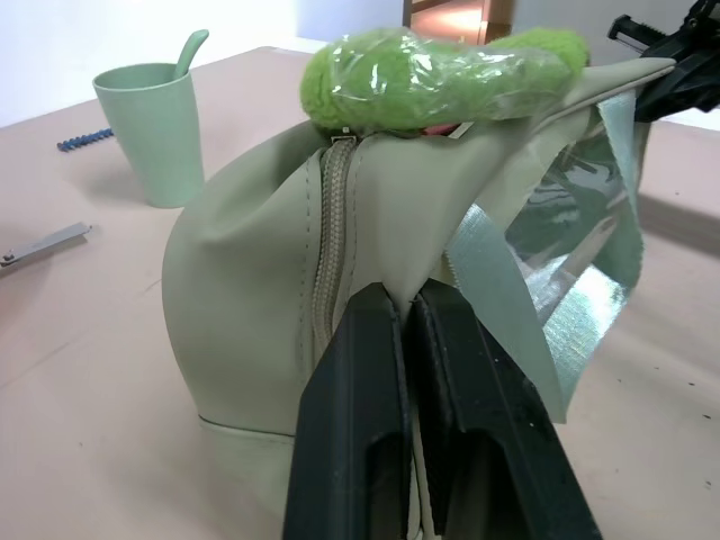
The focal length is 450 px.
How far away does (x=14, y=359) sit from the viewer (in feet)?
0.830

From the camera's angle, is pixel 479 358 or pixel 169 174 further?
pixel 169 174

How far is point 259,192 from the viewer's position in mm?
129

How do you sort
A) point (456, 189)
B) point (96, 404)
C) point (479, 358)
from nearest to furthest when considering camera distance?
point (479, 358)
point (456, 189)
point (96, 404)

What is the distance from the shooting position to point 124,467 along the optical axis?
204 millimetres

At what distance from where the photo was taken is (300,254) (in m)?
0.114

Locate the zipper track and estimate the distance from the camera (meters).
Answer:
[333, 246], 0.111 meters

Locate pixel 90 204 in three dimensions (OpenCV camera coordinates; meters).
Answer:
(-0.238, -0.058, 0.386)

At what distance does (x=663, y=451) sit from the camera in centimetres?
20.8

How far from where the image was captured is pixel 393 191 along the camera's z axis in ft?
0.346

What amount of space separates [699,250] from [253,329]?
353mm

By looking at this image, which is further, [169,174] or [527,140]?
[169,174]

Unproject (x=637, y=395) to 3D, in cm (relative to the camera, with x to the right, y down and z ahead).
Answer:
(14.6, 6.7, 23.3)

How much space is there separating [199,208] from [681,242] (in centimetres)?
36.2

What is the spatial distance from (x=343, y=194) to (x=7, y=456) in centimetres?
21.9

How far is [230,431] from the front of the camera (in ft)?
0.463

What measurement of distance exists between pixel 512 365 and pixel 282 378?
0.077m

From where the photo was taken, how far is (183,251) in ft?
0.416
